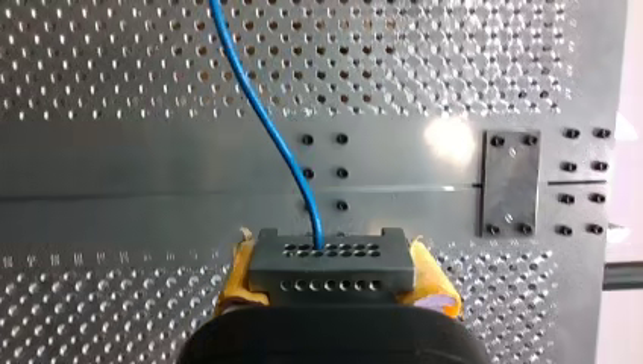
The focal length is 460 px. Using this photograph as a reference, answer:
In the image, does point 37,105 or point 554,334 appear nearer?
point 37,105

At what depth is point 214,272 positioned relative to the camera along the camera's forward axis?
0.418m

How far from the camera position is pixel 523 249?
1.426 feet

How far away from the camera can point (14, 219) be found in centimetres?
39.7

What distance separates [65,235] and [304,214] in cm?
20.9

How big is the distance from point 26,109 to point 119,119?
7.5 cm

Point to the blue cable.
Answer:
(255,99)

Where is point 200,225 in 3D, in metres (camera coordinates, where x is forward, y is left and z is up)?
(0.409, 0.110, -0.027)

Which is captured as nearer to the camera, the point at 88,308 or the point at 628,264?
the point at 88,308

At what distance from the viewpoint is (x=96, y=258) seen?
40.8 centimetres

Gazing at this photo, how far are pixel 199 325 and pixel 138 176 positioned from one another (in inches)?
5.77

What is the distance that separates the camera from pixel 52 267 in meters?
0.406

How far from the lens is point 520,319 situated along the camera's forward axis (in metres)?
0.448

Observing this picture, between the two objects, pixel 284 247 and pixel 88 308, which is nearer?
pixel 284 247

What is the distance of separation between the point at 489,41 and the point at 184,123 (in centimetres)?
27.4

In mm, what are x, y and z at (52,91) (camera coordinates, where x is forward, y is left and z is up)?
(380, 225, 85)

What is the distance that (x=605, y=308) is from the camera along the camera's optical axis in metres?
0.477

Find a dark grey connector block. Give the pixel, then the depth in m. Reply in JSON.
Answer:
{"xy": [331, 267], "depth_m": 0.109}

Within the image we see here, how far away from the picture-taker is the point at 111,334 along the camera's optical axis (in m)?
0.420
